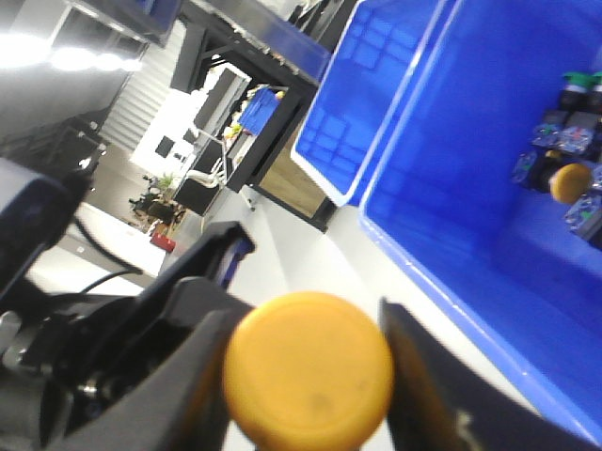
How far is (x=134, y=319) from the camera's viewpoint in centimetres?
17.8

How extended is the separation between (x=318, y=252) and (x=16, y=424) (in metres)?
2.61

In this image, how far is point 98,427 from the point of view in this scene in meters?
0.07

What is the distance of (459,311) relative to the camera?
0.28 m

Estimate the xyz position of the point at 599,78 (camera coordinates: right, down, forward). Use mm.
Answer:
(276, -125, 428)

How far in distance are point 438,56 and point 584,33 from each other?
0.513 feet

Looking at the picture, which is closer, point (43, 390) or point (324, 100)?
point (43, 390)

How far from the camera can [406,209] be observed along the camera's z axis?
49.0 centimetres

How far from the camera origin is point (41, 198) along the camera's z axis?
17.3 cm

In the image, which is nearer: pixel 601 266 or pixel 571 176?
pixel 601 266

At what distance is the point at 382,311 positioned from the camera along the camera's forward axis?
10.9 centimetres

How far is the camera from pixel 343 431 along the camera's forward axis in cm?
9.3

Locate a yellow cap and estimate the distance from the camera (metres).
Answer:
(308,368), 0.100 metres

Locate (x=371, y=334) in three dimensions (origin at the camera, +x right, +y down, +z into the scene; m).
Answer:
(0.016, 0.027, 0.105)

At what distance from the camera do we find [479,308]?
29.3 cm

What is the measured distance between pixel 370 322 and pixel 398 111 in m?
0.44

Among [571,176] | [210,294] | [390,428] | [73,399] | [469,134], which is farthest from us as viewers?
[469,134]
